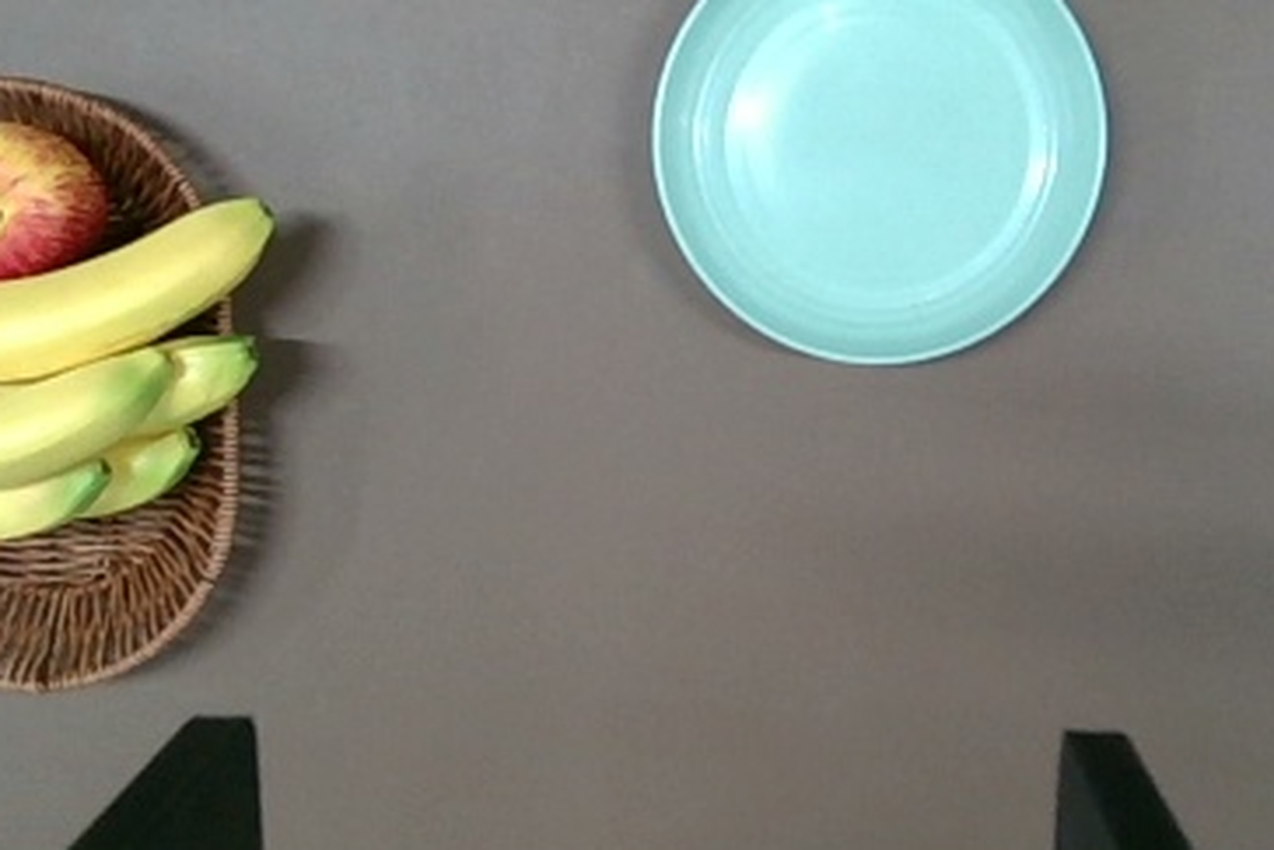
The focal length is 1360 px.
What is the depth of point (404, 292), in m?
0.631
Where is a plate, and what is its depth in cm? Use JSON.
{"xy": [876, 134], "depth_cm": 61.5}
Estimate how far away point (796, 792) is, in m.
0.644
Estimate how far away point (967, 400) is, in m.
0.627
